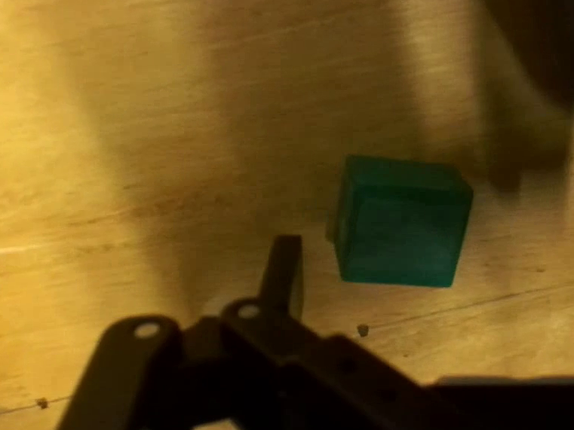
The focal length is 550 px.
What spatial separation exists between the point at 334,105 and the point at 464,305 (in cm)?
9.8

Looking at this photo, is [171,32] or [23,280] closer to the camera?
[171,32]

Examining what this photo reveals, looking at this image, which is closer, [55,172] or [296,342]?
[296,342]

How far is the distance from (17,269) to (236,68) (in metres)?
0.12

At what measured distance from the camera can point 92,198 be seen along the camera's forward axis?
21.4 centimetres

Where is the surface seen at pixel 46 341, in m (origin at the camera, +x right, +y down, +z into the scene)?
(-0.096, 0.051, 0.236)

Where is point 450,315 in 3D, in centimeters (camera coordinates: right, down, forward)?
(6.8, 4.2, 22.3)

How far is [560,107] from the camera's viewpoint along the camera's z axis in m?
0.19

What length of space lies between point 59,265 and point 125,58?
8.4 cm

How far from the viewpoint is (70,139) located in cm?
20.7

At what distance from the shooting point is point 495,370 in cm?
23.1

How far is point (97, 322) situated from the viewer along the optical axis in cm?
23.2

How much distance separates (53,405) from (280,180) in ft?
0.46

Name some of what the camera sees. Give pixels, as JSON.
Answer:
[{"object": "cube", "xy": [401, 236]}]

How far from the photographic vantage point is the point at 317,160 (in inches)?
8.08

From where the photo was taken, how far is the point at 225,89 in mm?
199

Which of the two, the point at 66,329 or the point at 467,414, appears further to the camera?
the point at 66,329

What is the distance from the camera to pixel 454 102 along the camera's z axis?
19.4 cm
